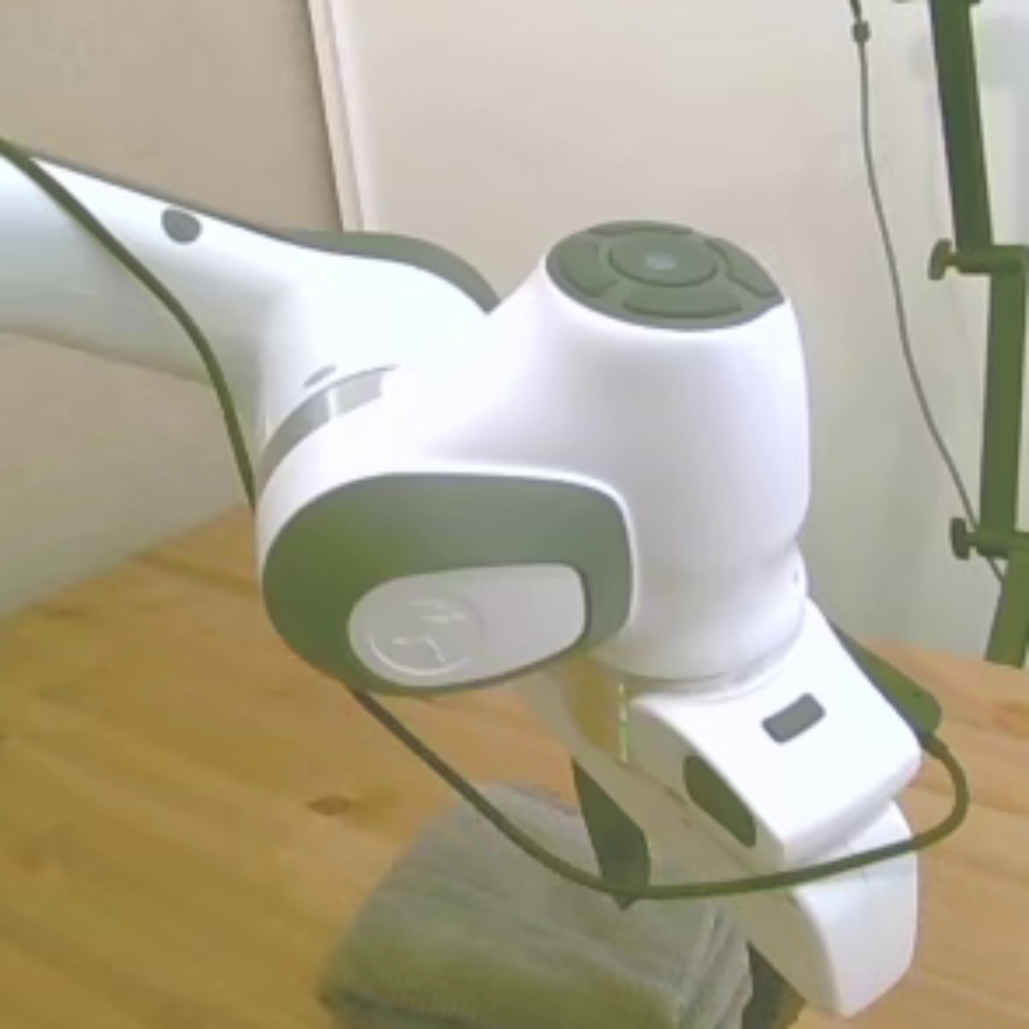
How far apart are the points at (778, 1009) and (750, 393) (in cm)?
27.6
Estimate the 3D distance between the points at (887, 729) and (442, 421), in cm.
17.9
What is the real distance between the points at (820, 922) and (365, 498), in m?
0.200
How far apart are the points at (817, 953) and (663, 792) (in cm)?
8.2
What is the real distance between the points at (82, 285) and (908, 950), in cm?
35.1
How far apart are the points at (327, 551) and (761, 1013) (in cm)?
28.4
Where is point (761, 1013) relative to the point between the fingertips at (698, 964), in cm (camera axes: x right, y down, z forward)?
1.2, -1.0, -6.5
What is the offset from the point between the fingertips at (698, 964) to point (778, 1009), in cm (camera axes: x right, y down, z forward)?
1.9, -1.2, -6.7
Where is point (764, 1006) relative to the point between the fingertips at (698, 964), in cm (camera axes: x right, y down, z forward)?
1.2, -1.5, -7.0
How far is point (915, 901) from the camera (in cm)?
44.8
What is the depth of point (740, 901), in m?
0.488
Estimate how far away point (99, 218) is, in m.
0.450
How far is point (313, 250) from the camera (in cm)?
49.1
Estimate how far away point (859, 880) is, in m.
0.434
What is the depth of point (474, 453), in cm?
39.3
